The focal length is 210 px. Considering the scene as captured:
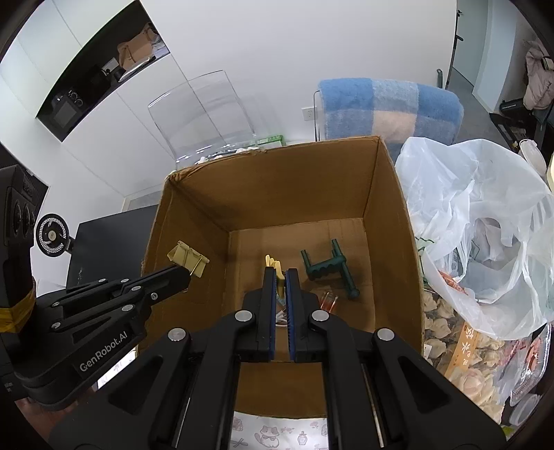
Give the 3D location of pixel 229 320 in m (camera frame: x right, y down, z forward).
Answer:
(-0.017, 0.035, 0.073)

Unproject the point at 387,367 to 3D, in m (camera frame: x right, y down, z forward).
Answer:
(0.034, 0.044, 0.048)

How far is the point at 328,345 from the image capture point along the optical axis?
0.060 metres

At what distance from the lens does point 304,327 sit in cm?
7.3

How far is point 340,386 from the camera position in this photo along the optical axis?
4.3cm

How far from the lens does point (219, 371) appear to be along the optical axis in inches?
1.94

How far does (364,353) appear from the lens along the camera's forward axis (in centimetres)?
6.0

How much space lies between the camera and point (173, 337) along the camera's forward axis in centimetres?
6.0

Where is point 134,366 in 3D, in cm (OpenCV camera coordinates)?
(-4.5, 4.5, 4.5)

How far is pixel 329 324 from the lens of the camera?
2.71 inches

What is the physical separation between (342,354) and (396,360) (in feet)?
0.061

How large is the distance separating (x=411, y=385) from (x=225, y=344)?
0.066m

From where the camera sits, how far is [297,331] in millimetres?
72

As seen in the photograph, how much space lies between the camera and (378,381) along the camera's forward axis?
0.049 metres
